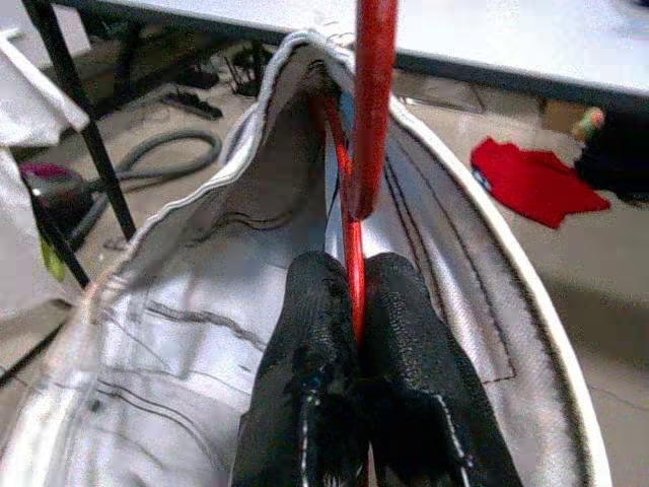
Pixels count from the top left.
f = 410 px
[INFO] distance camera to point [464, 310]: 4 inches.
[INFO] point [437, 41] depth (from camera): 14 inches.
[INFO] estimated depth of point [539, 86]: 13 inches.
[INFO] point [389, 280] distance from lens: 3 inches.
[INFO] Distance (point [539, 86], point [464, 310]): 12 inches.
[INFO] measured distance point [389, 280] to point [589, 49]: 15 inches.
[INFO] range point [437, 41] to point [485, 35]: 2 inches.
